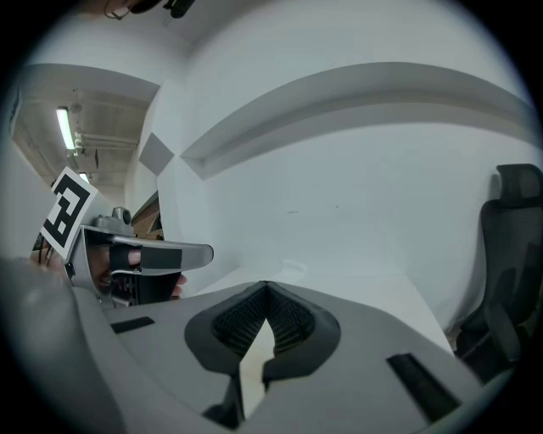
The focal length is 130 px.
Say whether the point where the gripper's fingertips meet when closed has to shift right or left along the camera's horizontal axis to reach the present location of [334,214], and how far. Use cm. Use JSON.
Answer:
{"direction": "right", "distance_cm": 23.4}

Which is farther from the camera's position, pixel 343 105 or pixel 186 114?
pixel 186 114

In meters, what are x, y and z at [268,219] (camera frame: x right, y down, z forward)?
(-0.013, 0.014, 0.568)

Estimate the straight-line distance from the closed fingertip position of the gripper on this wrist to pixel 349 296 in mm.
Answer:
394

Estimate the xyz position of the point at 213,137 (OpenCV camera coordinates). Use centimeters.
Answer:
(-28.7, -39.2, 54.5)

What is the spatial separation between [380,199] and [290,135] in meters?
0.413

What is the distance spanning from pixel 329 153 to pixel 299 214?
9.99 inches

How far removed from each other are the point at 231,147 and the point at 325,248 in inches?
26.31

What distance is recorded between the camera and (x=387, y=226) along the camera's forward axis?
0.345 m

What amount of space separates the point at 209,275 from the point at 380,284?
0.892 metres

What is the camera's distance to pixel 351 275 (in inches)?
16.48

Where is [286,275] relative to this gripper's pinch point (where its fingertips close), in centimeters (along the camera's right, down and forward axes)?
(7.3, 20.5, 42.8)

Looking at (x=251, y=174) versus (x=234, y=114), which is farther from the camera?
(x=251, y=174)

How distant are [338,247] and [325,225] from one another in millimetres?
97

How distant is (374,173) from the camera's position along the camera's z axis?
0.348 m

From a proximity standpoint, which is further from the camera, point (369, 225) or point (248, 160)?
point (248, 160)

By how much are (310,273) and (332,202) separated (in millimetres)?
303

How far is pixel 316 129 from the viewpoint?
0.417 meters

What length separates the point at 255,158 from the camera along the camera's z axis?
559 millimetres

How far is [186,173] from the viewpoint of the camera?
66.5 centimetres

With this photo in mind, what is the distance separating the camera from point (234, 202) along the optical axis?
0.649m

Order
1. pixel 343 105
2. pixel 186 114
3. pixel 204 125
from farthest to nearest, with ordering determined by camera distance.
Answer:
1. pixel 186 114
2. pixel 204 125
3. pixel 343 105

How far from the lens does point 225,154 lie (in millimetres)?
644

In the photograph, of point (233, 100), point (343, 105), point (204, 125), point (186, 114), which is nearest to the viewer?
point (343, 105)

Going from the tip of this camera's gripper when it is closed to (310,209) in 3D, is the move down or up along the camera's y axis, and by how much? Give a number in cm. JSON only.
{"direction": "up", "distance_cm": 7.9}

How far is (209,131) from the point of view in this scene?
0.490m

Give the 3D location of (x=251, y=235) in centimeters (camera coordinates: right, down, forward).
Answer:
(-9.8, 9.1, 62.2)
